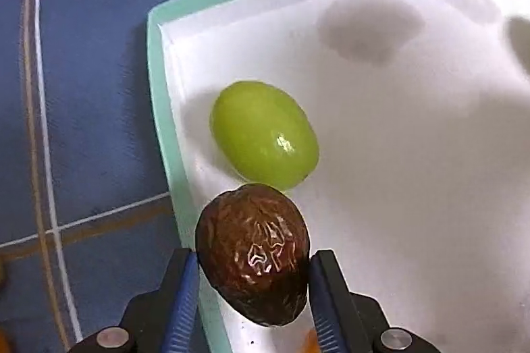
The real width of the brown wrinkled fruit near (250, 231) is roughly 3 cm.
The camera is separated from the white tray near (464, 194) by 18 cm.
